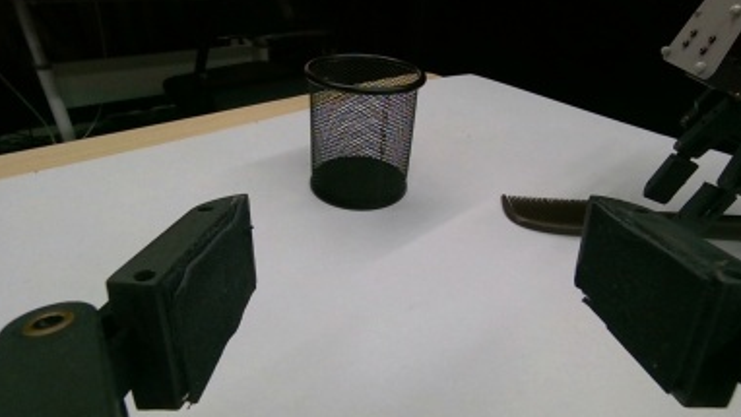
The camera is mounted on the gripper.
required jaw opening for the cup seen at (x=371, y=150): 7.6 centimeters
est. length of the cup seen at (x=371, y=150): 12.7 centimeters
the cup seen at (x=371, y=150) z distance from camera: 30.8 centimeters
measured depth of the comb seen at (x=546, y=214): 33.8 centimeters
